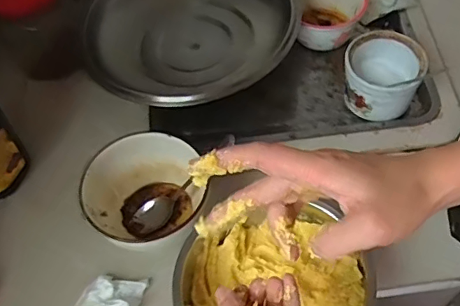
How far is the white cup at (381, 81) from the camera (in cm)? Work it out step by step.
Edge pixels: (384, 30), (384, 122)
True span ≈ 12.2 cm
Apparent span = 122 − 30 = 92 px
Focal length ≈ 500 px
Distance = focal length × true span / apparent span = 500 × 12.2 / 92 = 66.3 cm
